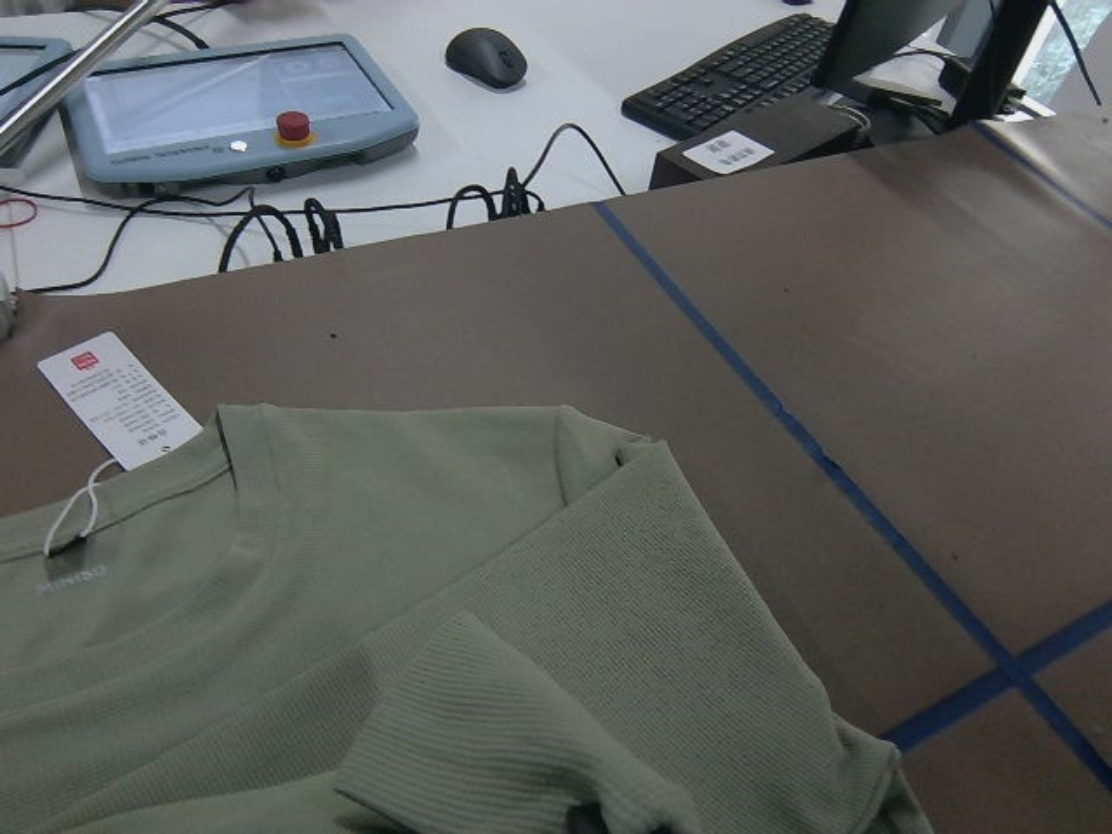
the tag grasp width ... 0.04 meters.
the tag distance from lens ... 0.41 meters.
